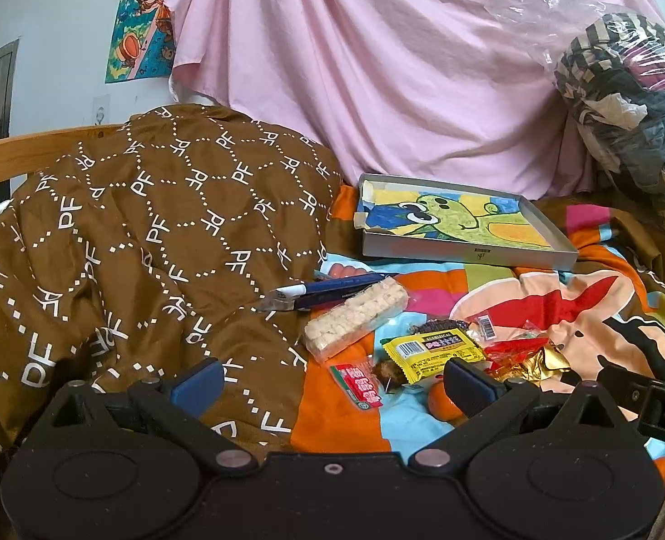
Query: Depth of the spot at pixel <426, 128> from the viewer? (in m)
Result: 0.633 meters
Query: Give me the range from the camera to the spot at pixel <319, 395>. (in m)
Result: 0.280 meters
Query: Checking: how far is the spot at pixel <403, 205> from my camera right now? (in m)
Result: 0.612 meters
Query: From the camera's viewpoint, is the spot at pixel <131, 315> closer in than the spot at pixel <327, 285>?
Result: yes
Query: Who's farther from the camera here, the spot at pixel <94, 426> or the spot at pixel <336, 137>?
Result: the spot at pixel <336, 137>
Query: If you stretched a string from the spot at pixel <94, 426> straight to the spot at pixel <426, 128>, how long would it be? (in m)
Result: 0.705 meters
